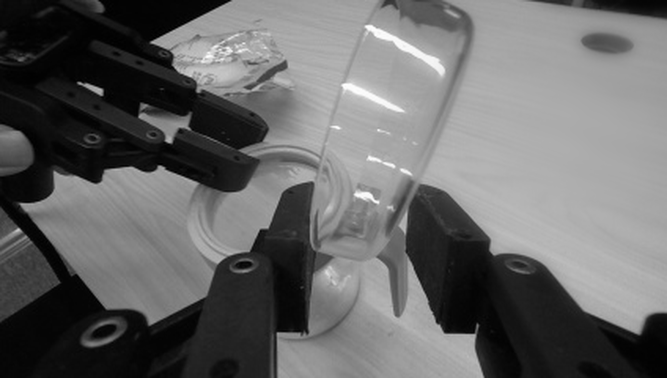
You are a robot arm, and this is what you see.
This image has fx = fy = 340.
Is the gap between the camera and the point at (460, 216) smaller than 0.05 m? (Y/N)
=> N.
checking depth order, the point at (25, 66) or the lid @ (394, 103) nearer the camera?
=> The lid @ (394, 103) is nearer the lens.
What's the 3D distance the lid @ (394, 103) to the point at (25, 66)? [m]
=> It's about 0.150 m.
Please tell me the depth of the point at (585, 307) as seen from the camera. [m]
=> I'd estimate 0.202 m.
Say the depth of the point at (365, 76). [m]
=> Around 0.076 m.
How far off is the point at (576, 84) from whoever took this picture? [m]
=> It's 0.342 m away.
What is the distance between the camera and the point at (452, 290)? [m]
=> I'd say 0.075 m.
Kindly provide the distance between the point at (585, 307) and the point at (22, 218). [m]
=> I'd say 0.458 m.
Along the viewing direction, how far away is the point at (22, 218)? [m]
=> The depth is 0.318 m.
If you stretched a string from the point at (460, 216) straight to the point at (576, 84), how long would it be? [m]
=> approx 0.354 m
